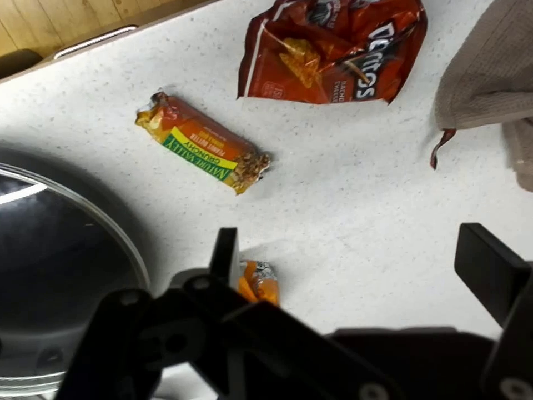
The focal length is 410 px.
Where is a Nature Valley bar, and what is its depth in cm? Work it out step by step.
Location: (204, 145)
Opposite edges: (149, 106), (259, 179)
Apparent size = sqrt((259 - 149)**2 + (179 - 106)**2) = 132 px
True size ~ 11.7 cm
Distance = focal length * true size / apparent size = 410 * 11.7 / 132 = 36.3 cm
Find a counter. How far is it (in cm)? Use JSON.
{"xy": [351, 183], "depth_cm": 43.1}
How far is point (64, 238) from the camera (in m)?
0.386
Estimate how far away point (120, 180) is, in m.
0.397
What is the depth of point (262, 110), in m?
0.377
